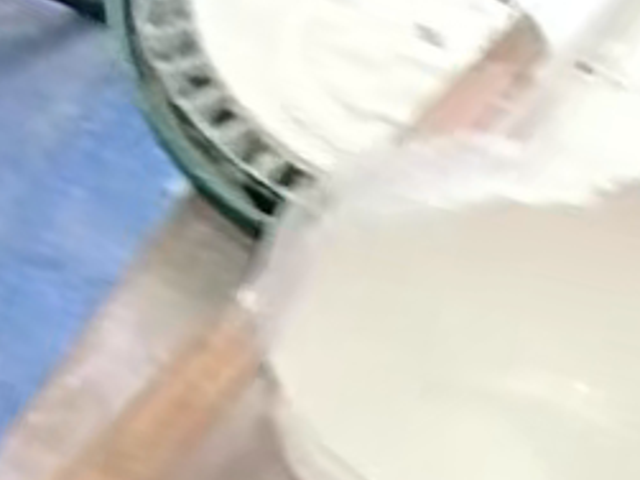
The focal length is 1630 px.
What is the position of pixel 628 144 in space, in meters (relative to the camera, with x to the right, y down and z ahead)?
(0.091, -0.028, 0.481)

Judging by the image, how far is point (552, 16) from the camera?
518mm

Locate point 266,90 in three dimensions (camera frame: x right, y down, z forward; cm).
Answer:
(-1.7, -4.6, 50.5)

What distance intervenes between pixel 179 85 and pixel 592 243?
0.203m

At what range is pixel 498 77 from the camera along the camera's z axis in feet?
1.549

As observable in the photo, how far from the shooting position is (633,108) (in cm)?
49.1

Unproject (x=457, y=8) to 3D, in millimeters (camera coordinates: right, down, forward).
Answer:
(44, -74, 523)

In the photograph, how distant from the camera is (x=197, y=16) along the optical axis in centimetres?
53.0

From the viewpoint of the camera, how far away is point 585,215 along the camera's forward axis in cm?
34.3

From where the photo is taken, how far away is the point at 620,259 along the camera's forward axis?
0.336m

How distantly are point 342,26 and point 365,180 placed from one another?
18.2 centimetres

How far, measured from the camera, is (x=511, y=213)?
345mm

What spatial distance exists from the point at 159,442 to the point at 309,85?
0.485 ft

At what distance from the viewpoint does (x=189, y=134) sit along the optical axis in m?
0.493

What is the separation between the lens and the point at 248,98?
19.88 inches
